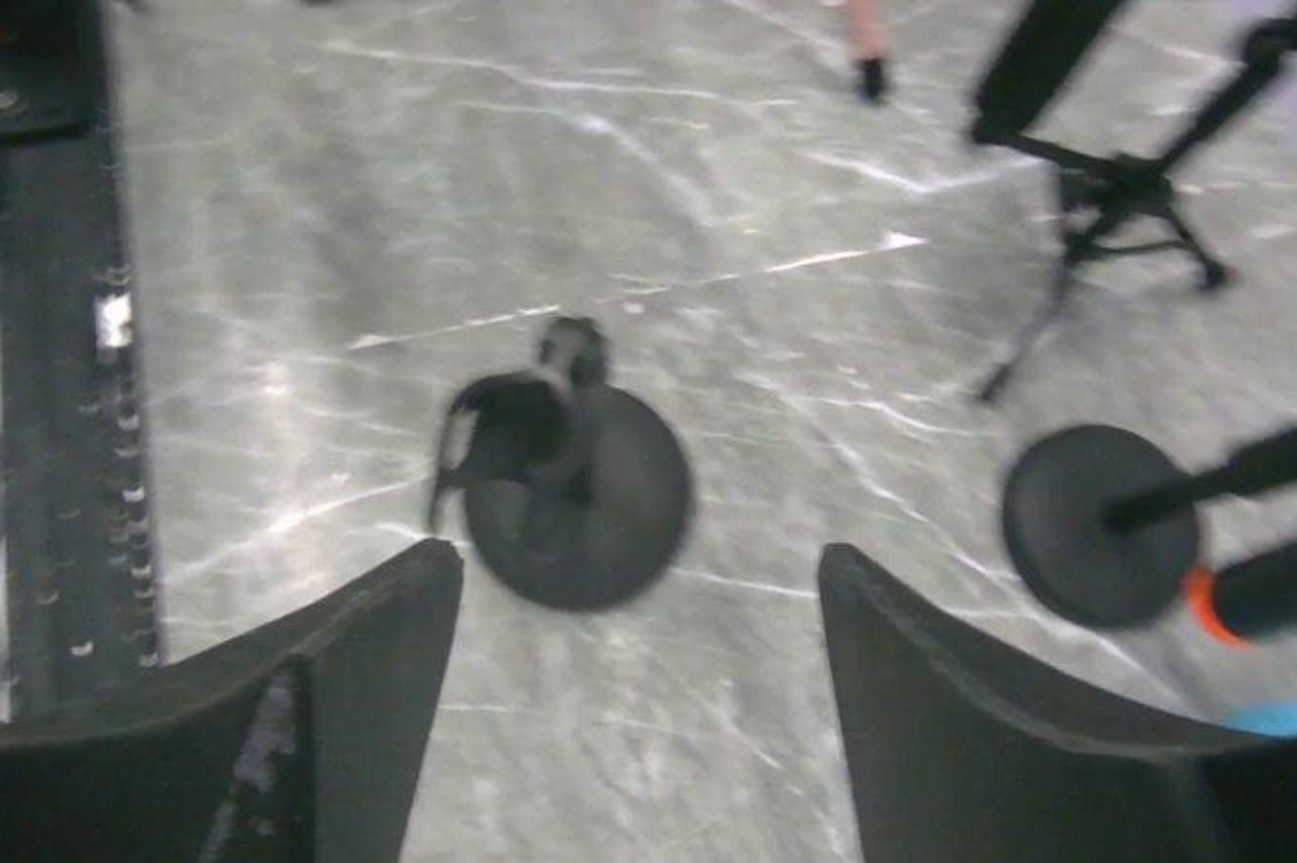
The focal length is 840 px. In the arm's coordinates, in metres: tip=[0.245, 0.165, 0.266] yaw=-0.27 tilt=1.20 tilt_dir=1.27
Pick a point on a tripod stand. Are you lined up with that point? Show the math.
Tripod stand: pixel (1115, 190)
Going straight down, the gripper lands at: (611, 671)
Error right in the picture ≈ 0.244 m
Error up in the picture ≈ 0.226 m
Picture right, in the arm's axes = (cos(yaw), sin(yaw)) = (cos(-0.27), sin(-0.27)) = (0.964, -0.267)
Picture up, in the arm's axes = (-sin(yaw), cos(yaw)) = (0.267, 0.964)
Move = error right × picture right + error up × picture up = 0.244 × (0.964, -0.267) + 0.226 × (0.267, 0.964) = (0.296, 0.153) m
Target = tip + move = (0.245, 0.165) + (0.296, 0.153) = (0.541, 0.318) m
Distance to move = √(0.296² + 0.153²) = 0.333 m
Lined up (within 0.02 m)? 0.333 ≥ 0.02, so no
